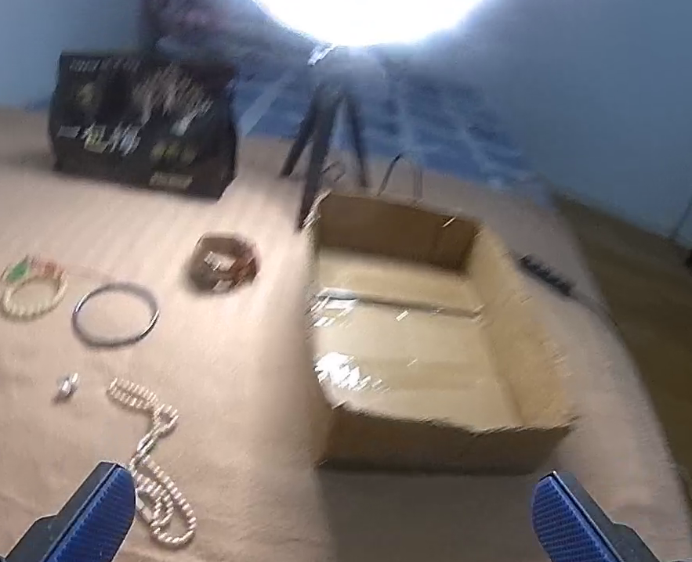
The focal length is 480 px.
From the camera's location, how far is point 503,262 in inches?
16.49

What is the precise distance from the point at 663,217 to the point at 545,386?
2032 mm

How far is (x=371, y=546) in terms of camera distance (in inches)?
9.78

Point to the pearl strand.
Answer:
[156, 477]

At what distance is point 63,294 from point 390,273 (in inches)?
11.78

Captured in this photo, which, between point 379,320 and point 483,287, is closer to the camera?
point 379,320

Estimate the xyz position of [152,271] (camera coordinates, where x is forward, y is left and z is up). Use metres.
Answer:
(0.403, 0.171, 0.011)

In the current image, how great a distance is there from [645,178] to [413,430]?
6.686 feet

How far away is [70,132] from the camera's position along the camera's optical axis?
0.492m

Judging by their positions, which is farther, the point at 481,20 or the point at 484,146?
the point at 481,20

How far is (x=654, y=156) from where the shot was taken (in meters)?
1.704

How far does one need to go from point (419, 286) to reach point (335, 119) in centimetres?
19.9

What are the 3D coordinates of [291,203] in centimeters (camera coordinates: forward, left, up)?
(55.5, 6.3, 9.0)

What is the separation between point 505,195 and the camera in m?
0.736

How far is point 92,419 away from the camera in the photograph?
0.273 metres

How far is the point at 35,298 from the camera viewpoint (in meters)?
0.343

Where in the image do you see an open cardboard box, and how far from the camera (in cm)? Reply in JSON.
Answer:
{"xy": [428, 331], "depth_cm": 40.6}

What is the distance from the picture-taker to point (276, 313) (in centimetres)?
39.3
